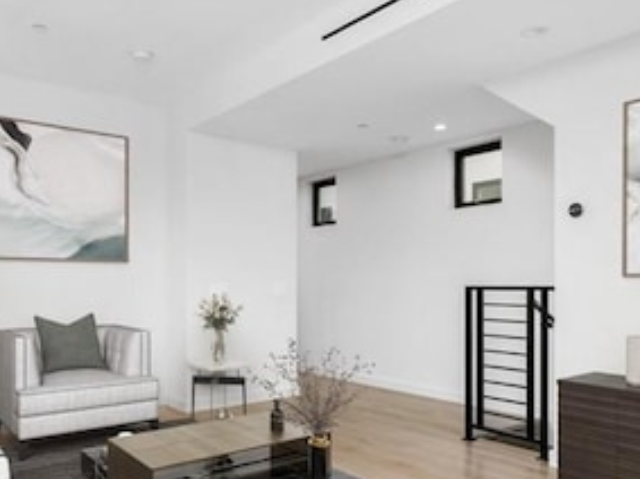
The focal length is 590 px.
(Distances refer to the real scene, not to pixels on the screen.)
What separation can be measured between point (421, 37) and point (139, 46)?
6.70 feet

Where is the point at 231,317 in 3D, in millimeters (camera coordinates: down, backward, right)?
(706, -5173, -802)

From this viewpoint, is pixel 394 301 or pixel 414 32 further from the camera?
pixel 394 301

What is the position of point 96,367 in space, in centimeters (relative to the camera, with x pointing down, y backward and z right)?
(99, -438, -173)

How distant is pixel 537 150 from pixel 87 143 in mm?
3838

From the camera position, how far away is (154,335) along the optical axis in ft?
17.7

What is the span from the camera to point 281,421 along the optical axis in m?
3.16

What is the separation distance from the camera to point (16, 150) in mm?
4673

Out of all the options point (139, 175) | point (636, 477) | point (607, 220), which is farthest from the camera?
point (139, 175)

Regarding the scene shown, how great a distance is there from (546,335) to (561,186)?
1.14 m

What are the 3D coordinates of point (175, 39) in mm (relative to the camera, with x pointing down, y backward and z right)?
(-1370, -4105, -1016)

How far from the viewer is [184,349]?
5.26 meters

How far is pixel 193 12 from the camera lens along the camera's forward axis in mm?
3717

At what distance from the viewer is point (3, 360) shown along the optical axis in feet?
13.4

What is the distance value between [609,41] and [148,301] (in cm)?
412

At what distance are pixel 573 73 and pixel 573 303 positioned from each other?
1423 mm

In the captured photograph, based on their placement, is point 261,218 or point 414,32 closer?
point 414,32

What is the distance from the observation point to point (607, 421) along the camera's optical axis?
3161 mm

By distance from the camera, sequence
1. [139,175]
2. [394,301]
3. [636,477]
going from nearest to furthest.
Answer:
[636,477]
[139,175]
[394,301]

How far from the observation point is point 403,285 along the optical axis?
249 inches

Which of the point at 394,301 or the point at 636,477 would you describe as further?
the point at 394,301

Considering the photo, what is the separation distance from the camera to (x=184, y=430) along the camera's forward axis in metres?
3.09

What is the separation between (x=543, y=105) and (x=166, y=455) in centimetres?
310
